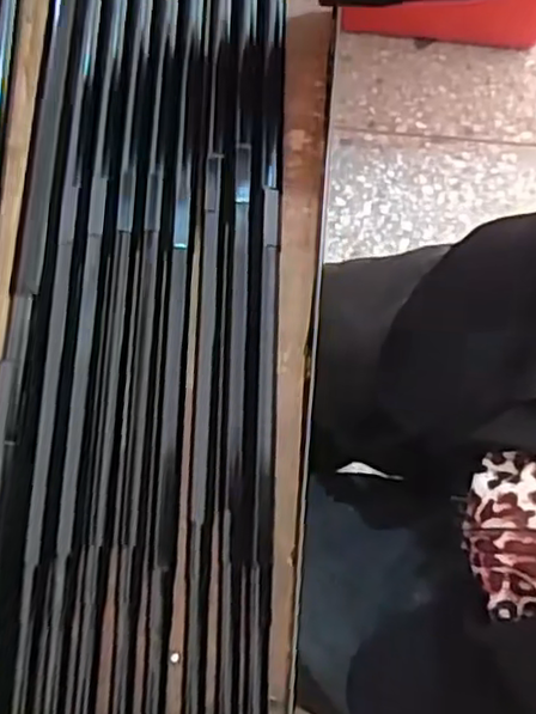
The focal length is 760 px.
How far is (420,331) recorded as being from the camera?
450mm

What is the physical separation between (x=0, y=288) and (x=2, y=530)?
0.10 metres

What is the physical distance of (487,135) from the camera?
1068 millimetres

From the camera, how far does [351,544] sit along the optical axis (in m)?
0.45

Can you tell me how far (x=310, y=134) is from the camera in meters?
0.36

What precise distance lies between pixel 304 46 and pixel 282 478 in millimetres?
212

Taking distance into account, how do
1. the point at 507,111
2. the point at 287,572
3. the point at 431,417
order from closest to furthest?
the point at 287,572 → the point at 431,417 → the point at 507,111

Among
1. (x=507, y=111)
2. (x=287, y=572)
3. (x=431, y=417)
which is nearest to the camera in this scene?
(x=287, y=572)

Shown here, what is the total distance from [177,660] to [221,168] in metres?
0.20

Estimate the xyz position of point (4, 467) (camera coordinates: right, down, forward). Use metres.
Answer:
(-0.109, 0.044, 0.315)

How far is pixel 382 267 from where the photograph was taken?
504 millimetres

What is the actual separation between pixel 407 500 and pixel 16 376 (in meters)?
0.26

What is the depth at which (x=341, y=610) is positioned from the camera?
16.99 inches

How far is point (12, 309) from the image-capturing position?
0.33m

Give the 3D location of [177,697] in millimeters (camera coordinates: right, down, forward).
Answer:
(-34, 123, 292)

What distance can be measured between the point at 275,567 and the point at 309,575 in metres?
0.14

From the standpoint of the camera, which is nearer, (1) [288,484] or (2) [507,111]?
(1) [288,484]

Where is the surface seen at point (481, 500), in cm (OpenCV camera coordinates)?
(9.3, 6.1, 34.9)

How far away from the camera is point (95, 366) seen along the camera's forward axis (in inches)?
13.00

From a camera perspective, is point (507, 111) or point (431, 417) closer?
point (431, 417)

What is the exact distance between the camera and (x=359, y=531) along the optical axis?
1.499 feet

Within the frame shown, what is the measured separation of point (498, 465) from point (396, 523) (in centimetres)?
11.5
